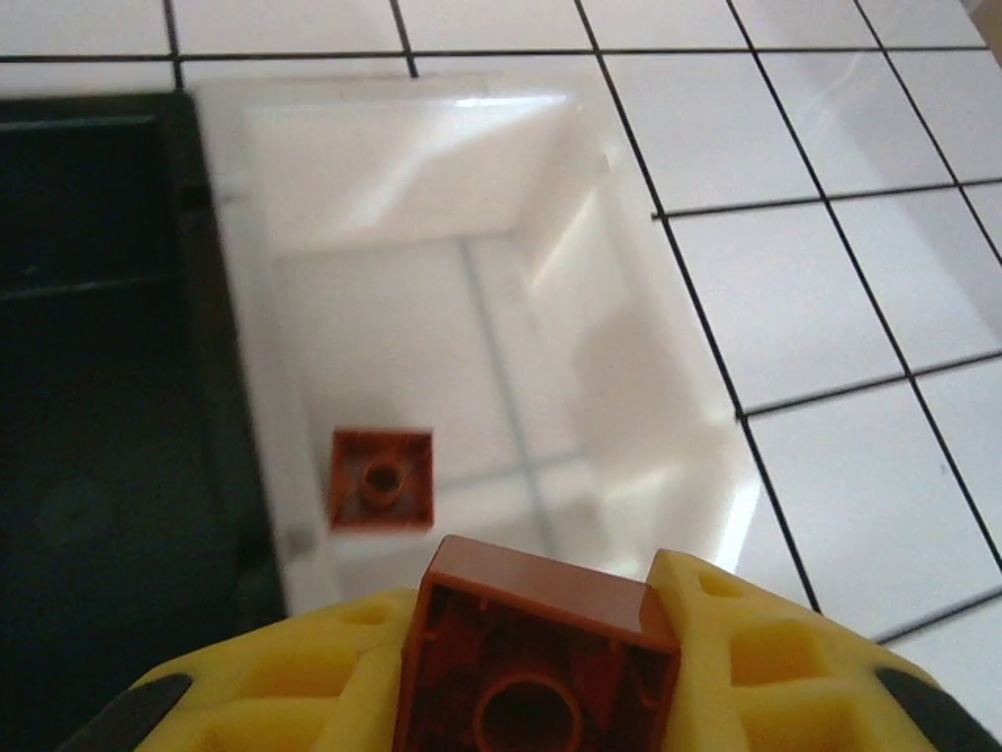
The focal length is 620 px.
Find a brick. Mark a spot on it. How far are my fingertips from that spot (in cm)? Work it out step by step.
Where the fingertips would meet: at (507, 605), depth ~ 9.4 cm
Brick: at (540, 603), depth ~ 6.7 cm
Ahead = object depth - fingertip depth = 6.7 - 9.4 = -2.7 cm
Right of the fingertips ~ 0.3 cm
Down from the fingertips ~ -1.0 cm
Total distance = sqrt(ahead**2 + right**2 + down**2) = sqrt((-2.7)**2 + 0.3**2 + (-1.0)**2) = 2.9 cm
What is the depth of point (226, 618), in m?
0.189
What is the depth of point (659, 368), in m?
0.182
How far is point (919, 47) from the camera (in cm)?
39.0
